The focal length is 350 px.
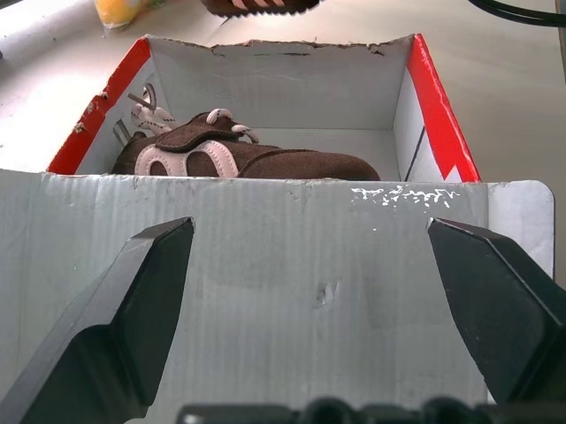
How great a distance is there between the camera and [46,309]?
12.9 centimetres

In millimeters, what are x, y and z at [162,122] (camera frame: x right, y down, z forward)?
(-86, -65, 246)

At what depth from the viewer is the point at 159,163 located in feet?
0.577

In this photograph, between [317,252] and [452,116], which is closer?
[317,252]

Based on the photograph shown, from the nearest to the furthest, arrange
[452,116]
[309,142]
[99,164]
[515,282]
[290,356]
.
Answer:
1. [515,282]
2. [290,356]
3. [452,116]
4. [99,164]
5. [309,142]

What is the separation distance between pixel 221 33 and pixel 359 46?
224 millimetres

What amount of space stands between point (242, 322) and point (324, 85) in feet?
0.572

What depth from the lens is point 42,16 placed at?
0.410 m

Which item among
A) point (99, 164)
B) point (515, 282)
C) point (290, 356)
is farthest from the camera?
point (99, 164)

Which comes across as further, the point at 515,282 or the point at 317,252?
the point at 317,252

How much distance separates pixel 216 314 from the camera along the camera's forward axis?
125mm

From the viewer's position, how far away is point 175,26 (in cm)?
39.3

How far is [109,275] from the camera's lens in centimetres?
7.0

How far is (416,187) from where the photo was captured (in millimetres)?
126

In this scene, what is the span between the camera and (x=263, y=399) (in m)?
0.121

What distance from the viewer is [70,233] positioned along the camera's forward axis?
0.432ft

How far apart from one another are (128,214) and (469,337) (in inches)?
4.60

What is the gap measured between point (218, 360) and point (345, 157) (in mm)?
101

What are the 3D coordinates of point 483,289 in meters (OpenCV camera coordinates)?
(0.044, 0.017, 0.078)

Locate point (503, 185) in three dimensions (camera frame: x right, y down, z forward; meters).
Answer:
(0.076, -0.010, 0.120)

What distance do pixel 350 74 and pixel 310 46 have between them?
0.032 m

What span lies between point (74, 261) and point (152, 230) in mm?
63

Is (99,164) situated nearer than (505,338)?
No
